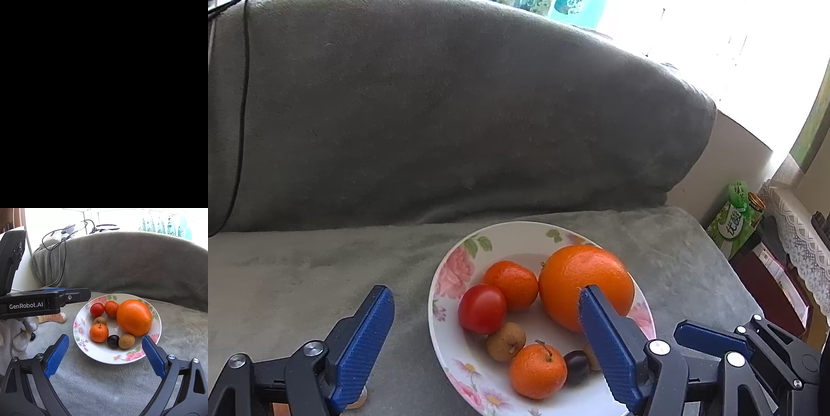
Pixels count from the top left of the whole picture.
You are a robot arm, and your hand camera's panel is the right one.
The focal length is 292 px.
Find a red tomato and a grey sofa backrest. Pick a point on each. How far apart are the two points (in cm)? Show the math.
Red tomato: at (483, 307), depth ≈ 17.3 cm
Grey sofa backrest: at (421, 110), depth ≈ 21.4 cm
Difference in the image plane ≈ 14.7 cm
Depth difference = 21.4 - 17.3 = 4.1 cm
Total distance = sqrt(difference in the image plane^2 + depth difference^2) = sqrt(14.7^2 + 4.1^2) = 15.3 cm
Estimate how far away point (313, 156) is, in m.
0.205
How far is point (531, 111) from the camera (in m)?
0.250
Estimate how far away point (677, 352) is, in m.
0.066
